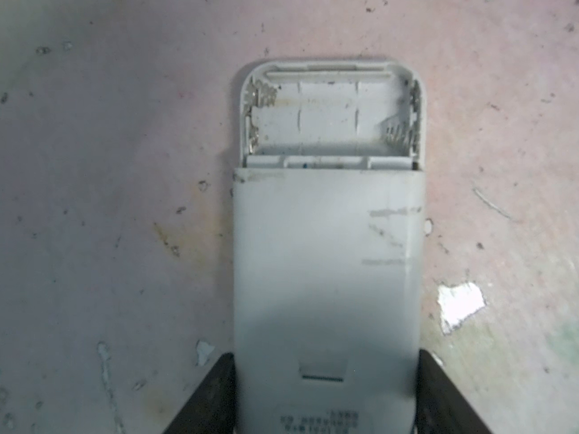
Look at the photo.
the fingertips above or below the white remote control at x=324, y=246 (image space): below
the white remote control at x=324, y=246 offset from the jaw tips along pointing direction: 7 mm
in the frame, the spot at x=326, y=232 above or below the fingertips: above
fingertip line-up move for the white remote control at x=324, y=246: 1 mm to the right / 37 mm up
